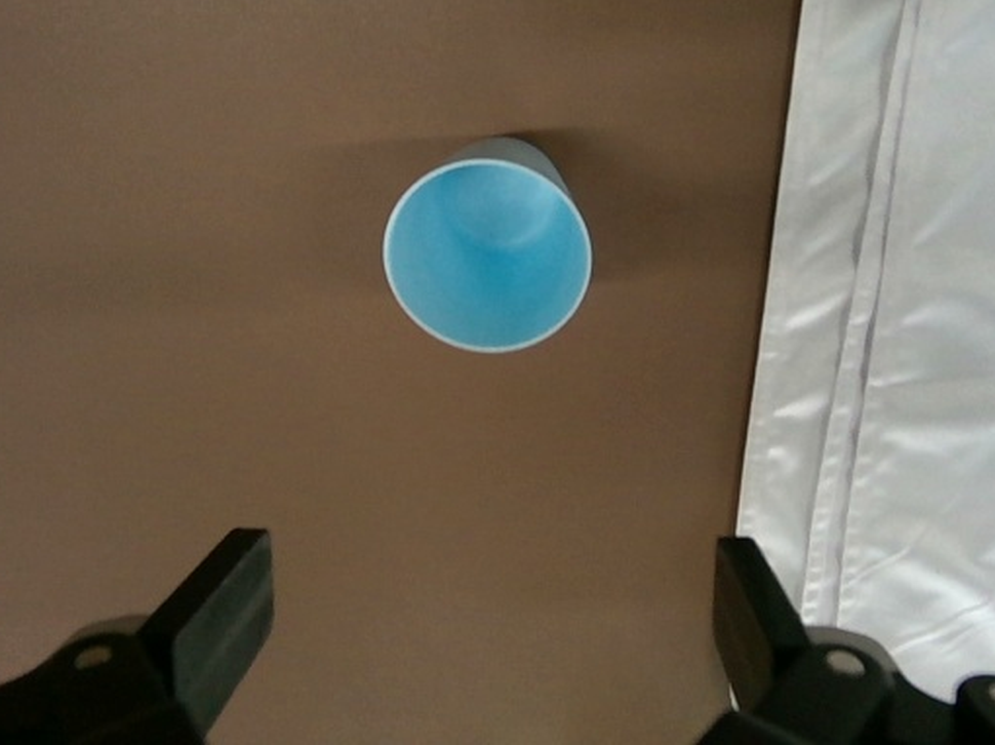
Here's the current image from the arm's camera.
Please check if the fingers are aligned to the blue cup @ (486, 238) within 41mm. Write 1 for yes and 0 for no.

0

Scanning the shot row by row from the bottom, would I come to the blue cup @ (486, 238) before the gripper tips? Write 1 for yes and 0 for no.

0.

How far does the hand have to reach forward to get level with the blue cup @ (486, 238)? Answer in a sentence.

The approach-axis offset between the TCP and the blue cup @ (486, 238) is 20.4cm.

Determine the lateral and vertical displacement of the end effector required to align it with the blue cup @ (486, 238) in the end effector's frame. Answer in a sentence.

The sideways and vertical offset from the gripper's axis to the blue cup @ (486, 238) is 1.7cm left and 6.7cm up.

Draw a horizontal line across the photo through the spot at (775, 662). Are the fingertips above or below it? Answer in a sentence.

In the photo, the fingertips are above the spot at (775, 662).

